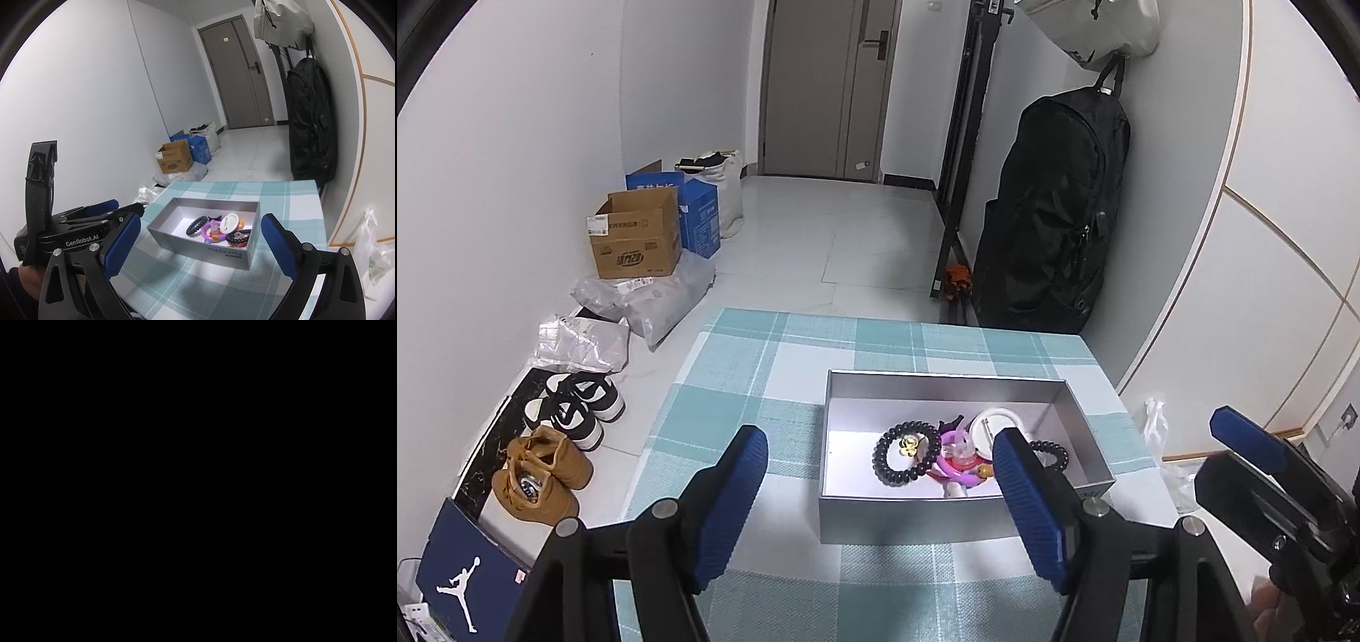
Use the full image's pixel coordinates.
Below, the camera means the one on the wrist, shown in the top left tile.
Find the distance between the grey box at pixel x=197, y=245 and the camera. Answer in mm.
=> 201
Find the distance between the surface at x=189, y=174 and the camera. Answer in mm.
=> 1258
Find the distance between the surface at x=125, y=212 and the camera. Answer in mm.
=> 149
Find the distance between the surface at x=174, y=287 and the camera. Answer in mm.
=> 188
Find the distance between the surface at x=120, y=282 and the camera. Answer in mm.
=> 203
